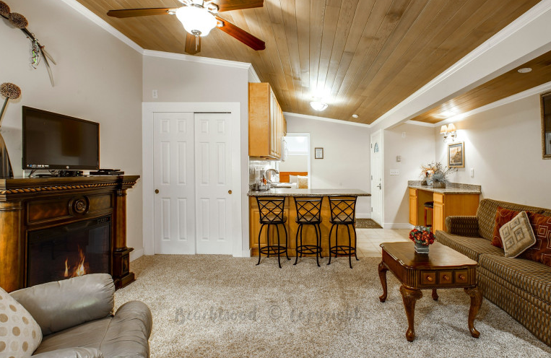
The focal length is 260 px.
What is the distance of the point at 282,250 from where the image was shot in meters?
3.87

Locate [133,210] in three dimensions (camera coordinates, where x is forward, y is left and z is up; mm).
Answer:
(3687, 1989, -441)

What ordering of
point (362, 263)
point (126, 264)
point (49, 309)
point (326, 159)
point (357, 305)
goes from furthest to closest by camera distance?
1. point (326, 159)
2. point (362, 263)
3. point (126, 264)
4. point (357, 305)
5. point (49, 309)

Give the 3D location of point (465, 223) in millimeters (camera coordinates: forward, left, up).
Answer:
(3368, -2490, -582)

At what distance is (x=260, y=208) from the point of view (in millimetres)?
3634

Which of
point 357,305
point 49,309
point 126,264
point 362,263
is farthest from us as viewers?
point 362,263

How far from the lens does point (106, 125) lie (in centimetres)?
321

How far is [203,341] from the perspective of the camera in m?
1.94

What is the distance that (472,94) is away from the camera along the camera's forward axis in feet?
11.7

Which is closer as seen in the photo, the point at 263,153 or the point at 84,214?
the point at 84,214

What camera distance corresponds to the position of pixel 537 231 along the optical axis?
7.86ft

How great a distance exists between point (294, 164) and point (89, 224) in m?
7.35

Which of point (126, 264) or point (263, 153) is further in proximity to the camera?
point (263, 153)

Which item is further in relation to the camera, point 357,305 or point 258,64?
point 258,64

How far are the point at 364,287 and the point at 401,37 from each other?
8.26ft

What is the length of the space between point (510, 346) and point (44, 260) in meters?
3.59

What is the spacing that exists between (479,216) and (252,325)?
3222 millimetres

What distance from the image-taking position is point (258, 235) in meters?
3.85

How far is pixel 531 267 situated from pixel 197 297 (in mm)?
3041

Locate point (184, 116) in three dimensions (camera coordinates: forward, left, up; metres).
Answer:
(3.93, 1.36, 0.93)

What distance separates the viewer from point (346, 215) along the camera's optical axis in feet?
11.9

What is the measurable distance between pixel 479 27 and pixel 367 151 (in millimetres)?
4857

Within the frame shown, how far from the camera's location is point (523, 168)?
344cm
